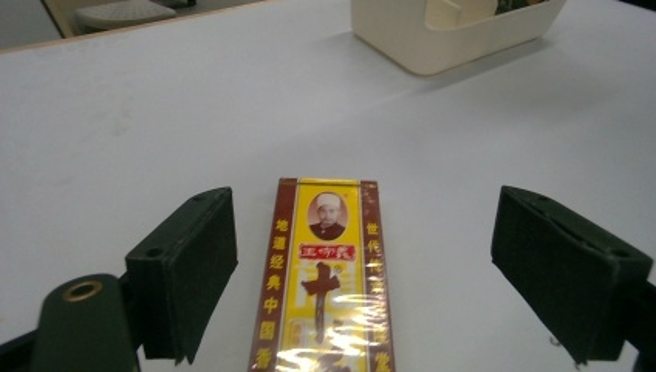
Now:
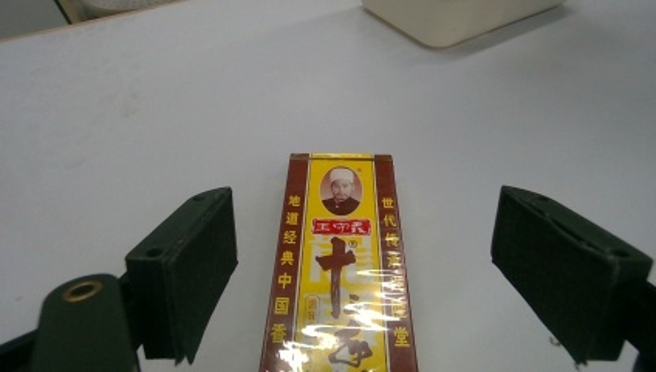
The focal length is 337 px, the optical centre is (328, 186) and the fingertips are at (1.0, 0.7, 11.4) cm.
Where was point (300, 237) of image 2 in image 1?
[287, 262]
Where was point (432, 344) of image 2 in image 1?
[412, 368]
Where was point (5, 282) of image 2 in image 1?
out of view
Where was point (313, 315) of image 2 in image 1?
[297, 340]
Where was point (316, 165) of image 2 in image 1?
[304, 189]
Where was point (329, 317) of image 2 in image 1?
[313, 342]
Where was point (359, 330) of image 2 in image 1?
[342, 355]
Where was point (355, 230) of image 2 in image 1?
[340, 255]
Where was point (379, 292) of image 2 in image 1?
[362, 317]
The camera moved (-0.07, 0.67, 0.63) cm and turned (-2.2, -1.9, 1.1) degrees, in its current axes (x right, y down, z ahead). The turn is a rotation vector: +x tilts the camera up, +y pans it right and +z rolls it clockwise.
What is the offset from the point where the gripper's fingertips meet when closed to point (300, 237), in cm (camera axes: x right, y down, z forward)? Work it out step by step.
In image 1: (287, 262)
Lens distortion: small
Without the rotation = (287, 262) rotated by (2.2, 1.9, -1.1) degrees = (300, 249)
Parallax in y = 249 - 237 = 12 px
Pixels from centre = 249 - 186 = 63 px
Depth = (focal length * move down - pixels from centre * move ahead) / parallax = (337 * 0.67 - 63 * 0.63) / 12 = (225.79 - 39.69) / 12 = 186.1 / 12 = 15.5 cm
Right of the camera = (x - centre x) * depth / focal length = (300 - 328) * 15.5 / 337 = -1.3 cm
Down from the camera = (y - centre y) * depth / focal length = (237 - 186) * 15.5 / 337 = 2.3 cm
From the fingertips = (right, down, depth) - fingertips = (-1.3, 2.3, 15.5) - (1.0, 0.7, 11.4) = (-2.3, 1.6, 4.1) cm
Would the fingertips close on that exact spot? no
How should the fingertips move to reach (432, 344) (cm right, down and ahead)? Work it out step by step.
In image 1: (412, 368)
Lens distortion: small
Without the rotation = (412, 368) rotated by (2.2, 1.9, -1.1) degrees = (426, 351)
Parallax in y = 351 - 344 = 7 px, too small to triangulate
Depth by eye ≈ 14.8 cm
Right of the camera = (x - centre x) * depth / focal length = (432 - 328) * 14.8 / 337 = 4.6 cm
Down from the camera = (y - centre y) * depth / focal length = (344 - 186) * 14.8 / 337 = 6.9 cm
From the fingertips = (right, down, depth) - fingertips = (4.6, 6.9, 14.8) - (1.0, 0.7, 11.4) = (3.6, 6.2, 3.4) cm
Would the fingertips close on that exact spot? no
